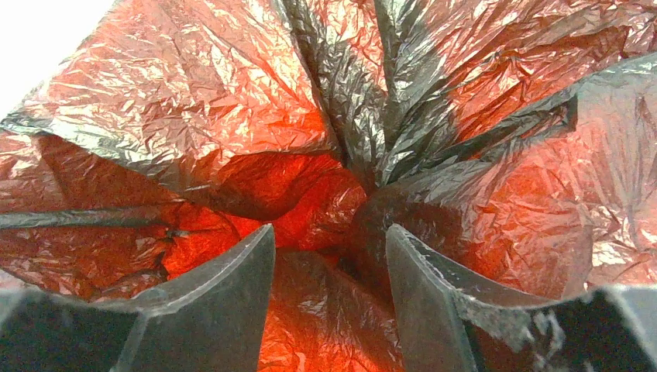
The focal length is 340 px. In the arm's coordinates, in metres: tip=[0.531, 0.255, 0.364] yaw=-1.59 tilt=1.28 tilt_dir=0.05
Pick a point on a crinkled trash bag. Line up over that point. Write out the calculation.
Crinkled trash bag: pixel (331, 119)
Going straight down, the gripper lands at: (357, 258)
Gap right in the picture ≈ -0.018 m
Gap up in the picture ≈ 0.116 m
Picture right, in the arm's axes = (cos(yaw), sin(yaw)) = (cos(-1.59), sin(-1.59)) = (-0.019, -1.000)
Picture up, in the arm's axes = (-sin(yaw), cos(yaw)) = (1.000, -0.019)
Move = gap right · picture right + gap up · picture up = -0.018 · (-0.019, -1.000) + 0.116 · (1.000, -0.019) = (0.116, 0.016) m
New position = tip + move = (0.531, 0.255) + (0.116, 0.016) = (0.647, 0.271) m
Length of the move = √(0.116² + 0.016²) = 0.117 m
Lined up before the move (within 0.02 m)? 0.117 ≥ 0.02, so no
